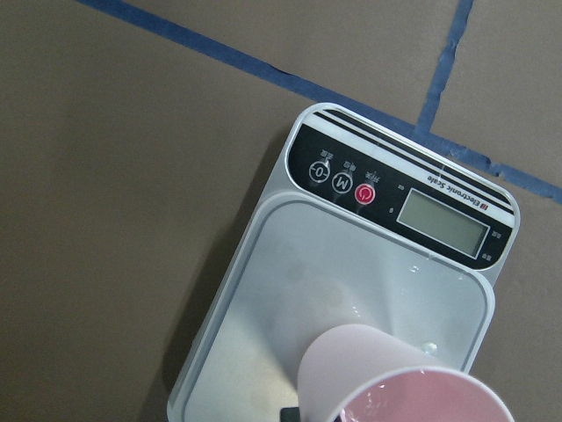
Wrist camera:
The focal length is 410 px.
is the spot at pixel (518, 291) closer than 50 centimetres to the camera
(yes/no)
yes
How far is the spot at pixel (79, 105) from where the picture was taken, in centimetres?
23.2 centimetres.
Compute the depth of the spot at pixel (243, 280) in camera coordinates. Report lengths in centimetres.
Approximately 21.6 centimetres.
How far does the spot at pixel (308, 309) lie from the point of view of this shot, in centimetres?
Close to 22.0 centimetres.
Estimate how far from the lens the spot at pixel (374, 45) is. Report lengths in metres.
0.249 metres, roughly.
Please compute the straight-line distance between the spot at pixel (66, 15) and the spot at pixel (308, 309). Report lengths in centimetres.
Around 21.2 centimetres.
